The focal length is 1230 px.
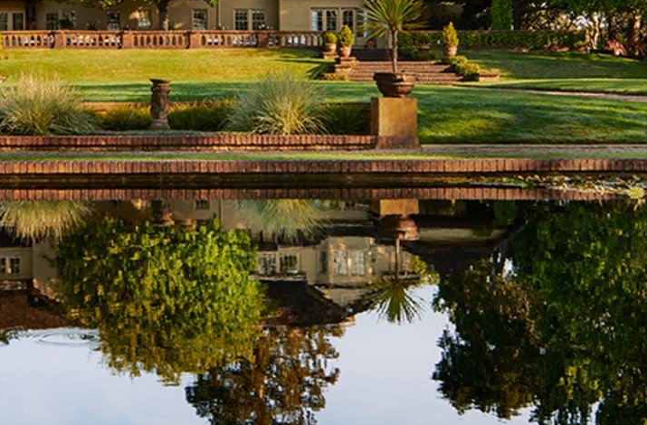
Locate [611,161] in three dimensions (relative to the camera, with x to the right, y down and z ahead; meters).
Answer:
(4.32, -0.80, 19.31)

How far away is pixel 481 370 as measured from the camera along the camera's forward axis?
7.52m

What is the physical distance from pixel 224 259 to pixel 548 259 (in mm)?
2879

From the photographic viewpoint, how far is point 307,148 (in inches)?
825

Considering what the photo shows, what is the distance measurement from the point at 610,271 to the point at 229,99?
44.1 ft

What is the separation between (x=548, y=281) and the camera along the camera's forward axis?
10.2 meters

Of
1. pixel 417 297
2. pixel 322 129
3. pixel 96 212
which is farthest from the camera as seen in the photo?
pixel 322 129

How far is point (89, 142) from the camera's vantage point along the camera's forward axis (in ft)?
66.8

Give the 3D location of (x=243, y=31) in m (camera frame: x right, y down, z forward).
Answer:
(-3.66, -8.38, 56.44)

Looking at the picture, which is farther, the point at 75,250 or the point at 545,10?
the point at 545,10

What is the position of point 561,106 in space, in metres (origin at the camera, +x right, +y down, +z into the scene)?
(4.99, -2.28, 26.75)

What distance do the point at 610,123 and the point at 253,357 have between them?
60.4 feet

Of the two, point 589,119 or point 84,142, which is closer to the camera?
point 84,142

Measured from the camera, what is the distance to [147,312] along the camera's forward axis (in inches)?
344

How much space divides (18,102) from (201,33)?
3251 cm

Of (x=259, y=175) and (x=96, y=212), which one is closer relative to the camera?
(x=96, y=212)

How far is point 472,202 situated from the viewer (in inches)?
626

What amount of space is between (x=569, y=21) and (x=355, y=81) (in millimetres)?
24307

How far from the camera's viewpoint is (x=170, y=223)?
527 inches

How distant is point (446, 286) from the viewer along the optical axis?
10.1 meters

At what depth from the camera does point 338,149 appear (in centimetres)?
2101

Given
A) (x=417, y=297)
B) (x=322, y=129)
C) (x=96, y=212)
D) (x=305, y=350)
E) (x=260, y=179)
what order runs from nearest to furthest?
(x=305, y=350) < (x=417, y=297) < (x=96, y=212) < (x=260, y=179) < (x=322, y=129)

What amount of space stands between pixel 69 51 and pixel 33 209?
35902mm
